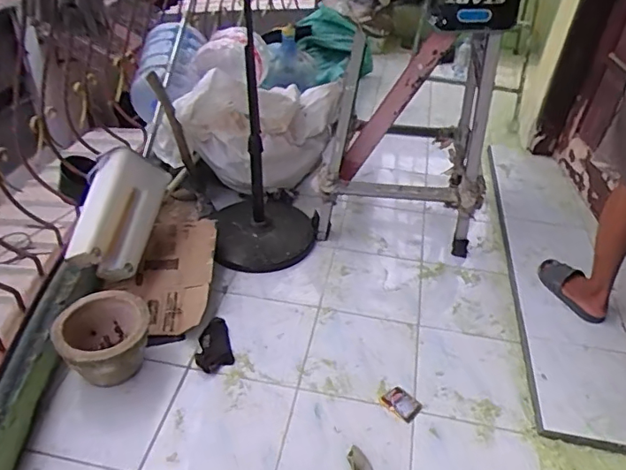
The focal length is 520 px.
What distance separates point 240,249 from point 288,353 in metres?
0.460

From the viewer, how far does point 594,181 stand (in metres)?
2.050

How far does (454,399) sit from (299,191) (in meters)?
1.083

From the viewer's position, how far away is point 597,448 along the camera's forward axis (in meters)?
1.217

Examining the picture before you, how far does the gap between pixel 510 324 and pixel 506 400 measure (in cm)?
29.5

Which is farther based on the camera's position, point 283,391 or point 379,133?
point 379,133

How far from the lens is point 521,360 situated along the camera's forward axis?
143.2 centimetres

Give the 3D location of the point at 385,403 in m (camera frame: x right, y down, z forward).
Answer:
(0.183, 0.428, 1.317)

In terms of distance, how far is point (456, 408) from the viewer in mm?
1309

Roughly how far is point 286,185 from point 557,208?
3.430 feet

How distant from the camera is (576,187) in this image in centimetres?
214.6

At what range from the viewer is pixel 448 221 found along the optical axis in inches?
81.18

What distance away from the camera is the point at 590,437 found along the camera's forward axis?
123.5cm

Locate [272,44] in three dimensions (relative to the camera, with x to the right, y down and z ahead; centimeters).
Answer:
(-19.1, -90.5, 246.3)

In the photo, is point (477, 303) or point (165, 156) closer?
point (477, 303)

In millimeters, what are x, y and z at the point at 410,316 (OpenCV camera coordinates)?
(294, 246, 1559)

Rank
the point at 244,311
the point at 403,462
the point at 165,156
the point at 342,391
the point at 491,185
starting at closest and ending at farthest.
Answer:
the point at 403,462, the point at 342,391, the point at 244,311, the point at 165,156, the point at 491,185

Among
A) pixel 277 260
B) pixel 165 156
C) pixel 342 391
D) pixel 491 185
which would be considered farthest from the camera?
pixel 491 185

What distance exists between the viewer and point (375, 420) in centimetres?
127.7

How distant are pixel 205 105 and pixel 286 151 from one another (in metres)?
0.365

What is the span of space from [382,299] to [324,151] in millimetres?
689

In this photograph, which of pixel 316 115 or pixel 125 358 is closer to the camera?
pixel 125 358

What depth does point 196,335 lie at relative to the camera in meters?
1.505
